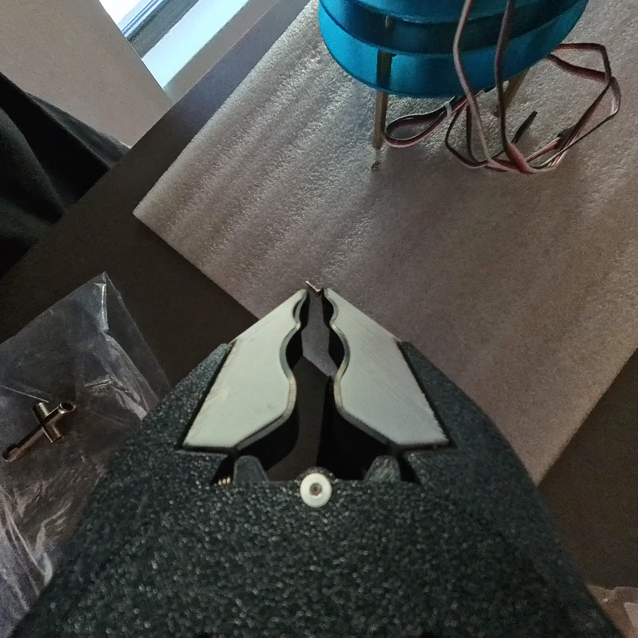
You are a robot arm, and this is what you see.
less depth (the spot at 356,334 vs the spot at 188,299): spot at 356,334
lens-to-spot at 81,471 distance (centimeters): 16.1
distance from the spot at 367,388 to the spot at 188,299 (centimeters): 13.8
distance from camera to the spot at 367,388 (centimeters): 7.8
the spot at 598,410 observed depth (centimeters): 12.7
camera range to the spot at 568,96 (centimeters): 15.2
